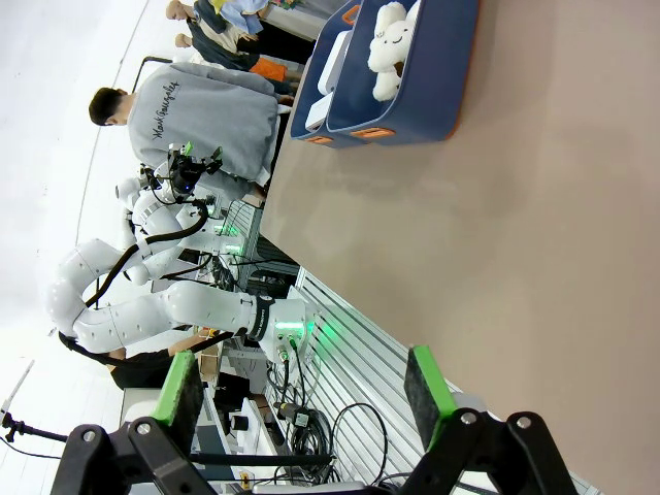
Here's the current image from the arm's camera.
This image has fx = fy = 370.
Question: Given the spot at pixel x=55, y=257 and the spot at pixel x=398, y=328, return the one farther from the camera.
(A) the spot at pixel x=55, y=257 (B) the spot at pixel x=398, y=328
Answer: (A)

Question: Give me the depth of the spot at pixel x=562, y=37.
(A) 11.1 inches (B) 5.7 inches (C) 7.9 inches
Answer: (A)

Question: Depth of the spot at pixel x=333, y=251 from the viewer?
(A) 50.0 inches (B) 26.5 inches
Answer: (B)

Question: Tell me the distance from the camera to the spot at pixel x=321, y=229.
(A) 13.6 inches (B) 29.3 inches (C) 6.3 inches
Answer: (B)

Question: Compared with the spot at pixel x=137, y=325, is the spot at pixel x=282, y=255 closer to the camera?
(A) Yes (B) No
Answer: (B)

